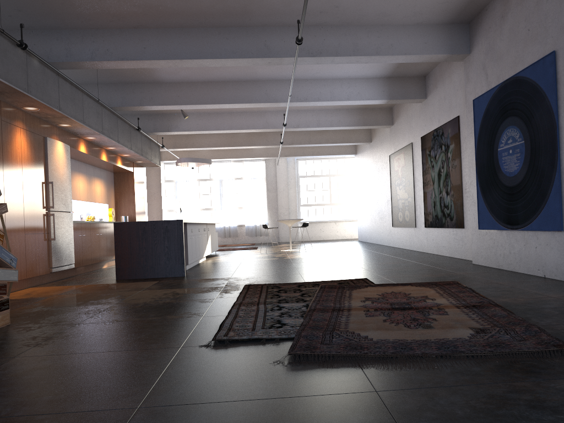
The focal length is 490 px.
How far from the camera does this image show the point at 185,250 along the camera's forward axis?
367 inches

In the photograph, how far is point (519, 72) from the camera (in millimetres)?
6478

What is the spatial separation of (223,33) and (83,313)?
194 inches

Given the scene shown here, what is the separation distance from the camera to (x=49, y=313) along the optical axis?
497cm

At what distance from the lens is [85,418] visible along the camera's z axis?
6.98 feet

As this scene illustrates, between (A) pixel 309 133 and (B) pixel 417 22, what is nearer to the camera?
(B) pixel 417 22

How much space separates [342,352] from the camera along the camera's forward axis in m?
2.90

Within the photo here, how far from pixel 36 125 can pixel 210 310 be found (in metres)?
5.23

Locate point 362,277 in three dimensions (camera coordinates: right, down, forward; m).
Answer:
(0.85, 0.79, 6.97)

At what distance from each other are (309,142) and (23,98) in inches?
418

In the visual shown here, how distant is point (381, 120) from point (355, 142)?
2.90 meters

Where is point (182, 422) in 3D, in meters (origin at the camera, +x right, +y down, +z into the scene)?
(-0.50, 0.84, 2.03)

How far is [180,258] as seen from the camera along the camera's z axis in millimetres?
8217

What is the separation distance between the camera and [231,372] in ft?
8.89

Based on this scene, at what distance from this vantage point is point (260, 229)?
21.9 metres

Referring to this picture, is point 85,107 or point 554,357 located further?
point 85,107

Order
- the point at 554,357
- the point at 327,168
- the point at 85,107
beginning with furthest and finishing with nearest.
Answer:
the point at 327,168 > the point at 85,107 > the point at 554,357

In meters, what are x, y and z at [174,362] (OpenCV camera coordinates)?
(-0.78, 0.85, 2.95)

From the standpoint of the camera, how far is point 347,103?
1104cm

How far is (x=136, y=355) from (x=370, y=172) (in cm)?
1451

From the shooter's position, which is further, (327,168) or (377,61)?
(327,168)

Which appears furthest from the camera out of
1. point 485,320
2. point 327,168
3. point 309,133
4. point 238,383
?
point 327,168

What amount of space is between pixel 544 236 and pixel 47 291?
22.1ft
